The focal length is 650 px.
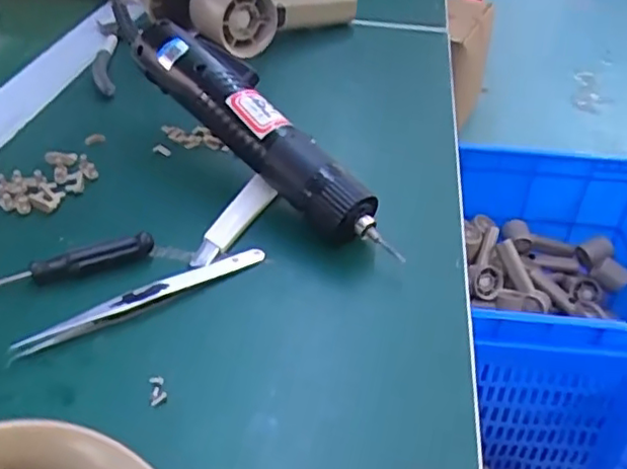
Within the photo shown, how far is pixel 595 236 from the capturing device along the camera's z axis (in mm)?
1286

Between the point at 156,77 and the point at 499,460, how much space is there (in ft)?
2.804

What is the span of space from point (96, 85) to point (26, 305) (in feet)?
0.751

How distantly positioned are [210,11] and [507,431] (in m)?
0.746

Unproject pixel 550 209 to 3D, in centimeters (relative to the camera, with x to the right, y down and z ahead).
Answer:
(46.7, -5.0, 127.7)

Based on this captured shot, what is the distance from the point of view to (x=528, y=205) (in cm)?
128.0

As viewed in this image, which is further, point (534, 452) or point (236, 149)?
point (534, 452)

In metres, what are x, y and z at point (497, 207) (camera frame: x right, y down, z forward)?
(0.364, -0.054, 1.281)

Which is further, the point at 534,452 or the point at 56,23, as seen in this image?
the point at 534,452

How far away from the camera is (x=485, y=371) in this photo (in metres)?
0.902

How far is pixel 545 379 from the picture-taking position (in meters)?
0.907

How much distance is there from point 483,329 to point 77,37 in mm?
617

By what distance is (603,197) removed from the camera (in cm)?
125.7

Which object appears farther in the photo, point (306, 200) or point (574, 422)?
point (574, 422)

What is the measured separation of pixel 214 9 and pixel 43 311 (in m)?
0.324

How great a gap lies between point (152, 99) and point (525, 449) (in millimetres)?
803

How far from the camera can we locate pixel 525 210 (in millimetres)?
1287

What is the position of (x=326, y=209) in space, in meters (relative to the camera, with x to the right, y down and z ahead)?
(0.007, -0.014, 0.352)

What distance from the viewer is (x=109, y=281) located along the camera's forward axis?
33.2 cm

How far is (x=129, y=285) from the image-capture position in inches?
13.25

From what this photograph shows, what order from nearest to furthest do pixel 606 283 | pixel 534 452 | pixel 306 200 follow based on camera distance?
pixel 306 200
pixel 534 452
pixel 606 283

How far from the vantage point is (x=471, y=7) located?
209.1cm

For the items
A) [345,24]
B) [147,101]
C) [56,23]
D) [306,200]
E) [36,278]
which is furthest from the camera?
[56,23]
